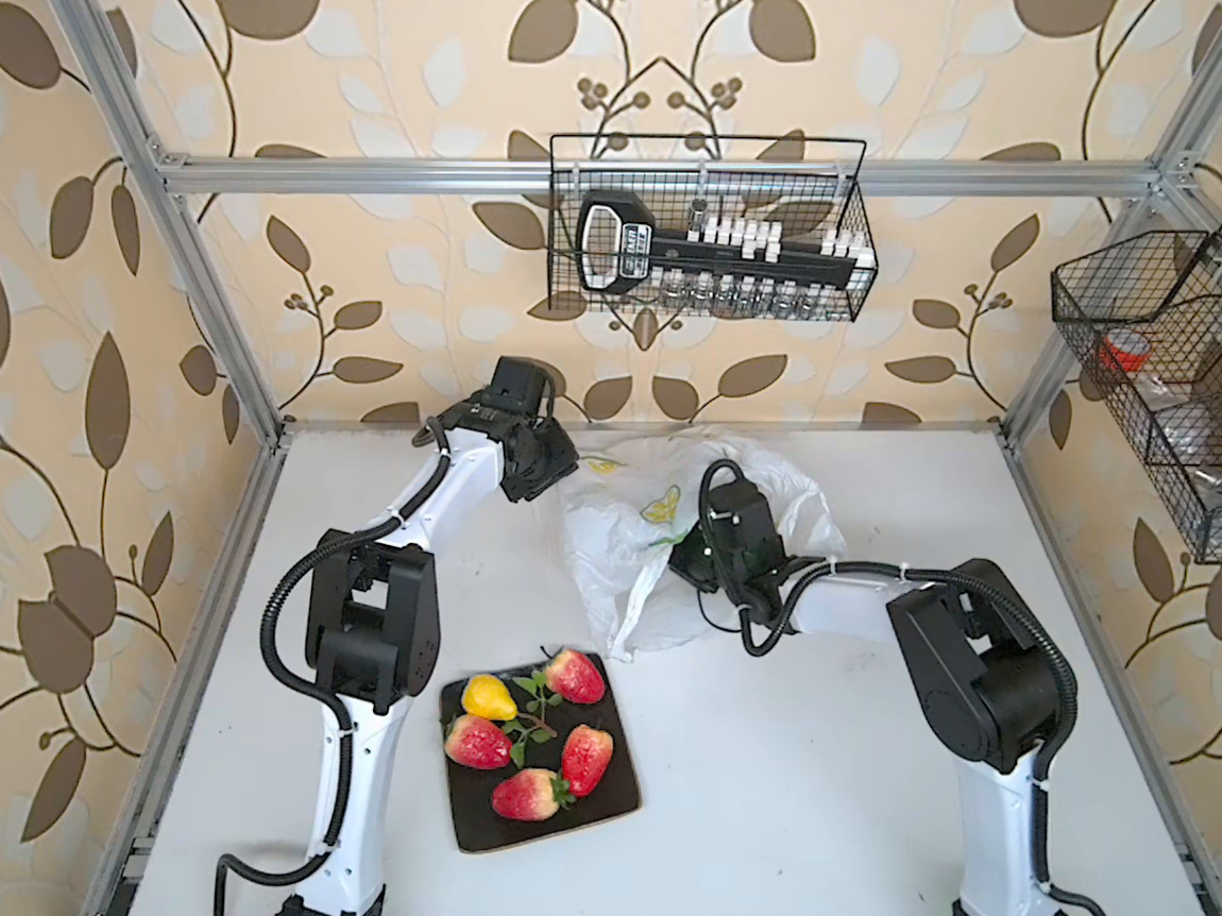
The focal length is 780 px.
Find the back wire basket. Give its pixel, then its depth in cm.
(648, 243), 85.3 cm
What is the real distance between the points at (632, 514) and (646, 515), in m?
0.019
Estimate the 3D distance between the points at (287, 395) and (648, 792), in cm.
81.9
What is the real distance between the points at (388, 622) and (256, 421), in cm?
76.9
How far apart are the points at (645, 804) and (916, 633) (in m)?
0.427
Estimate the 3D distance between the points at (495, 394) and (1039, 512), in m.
0.861
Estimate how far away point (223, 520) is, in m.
1.181
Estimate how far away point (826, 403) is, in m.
1.232
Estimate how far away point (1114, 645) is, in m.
1.042
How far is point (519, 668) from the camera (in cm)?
96.0
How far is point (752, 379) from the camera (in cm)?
120.0
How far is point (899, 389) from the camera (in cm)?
120.7
